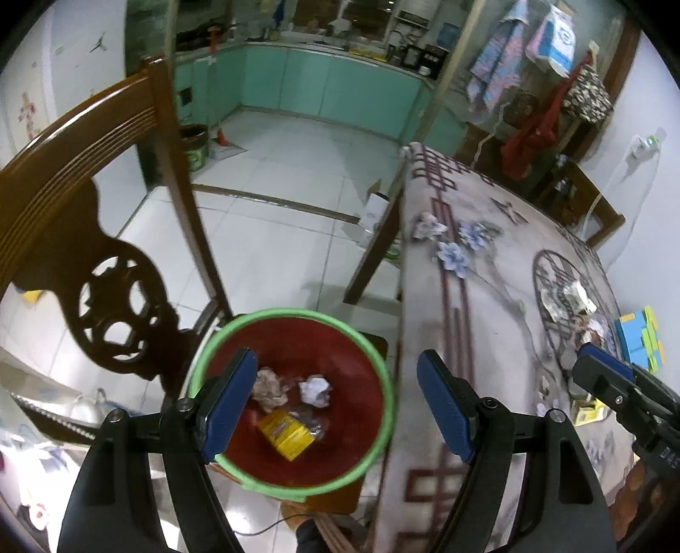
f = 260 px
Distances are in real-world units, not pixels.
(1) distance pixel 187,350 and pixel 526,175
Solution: roughly 1.573 metres
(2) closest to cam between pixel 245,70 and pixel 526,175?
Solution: pixel 526,175
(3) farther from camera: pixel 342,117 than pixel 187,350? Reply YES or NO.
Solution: YES
